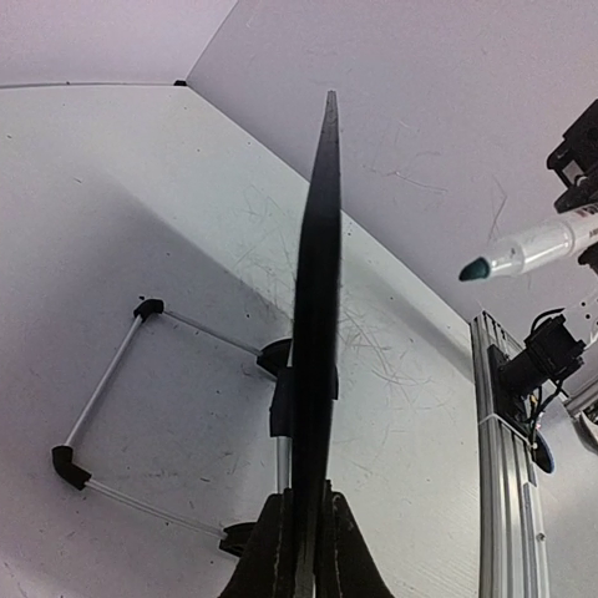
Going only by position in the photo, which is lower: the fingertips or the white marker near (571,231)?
the fingertips

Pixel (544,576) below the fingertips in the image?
yes

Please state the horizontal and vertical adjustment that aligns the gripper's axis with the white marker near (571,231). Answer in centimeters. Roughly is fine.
6 centimeters to the right, then 6 centimeters up

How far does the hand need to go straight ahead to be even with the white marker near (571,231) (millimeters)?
16 millimeters

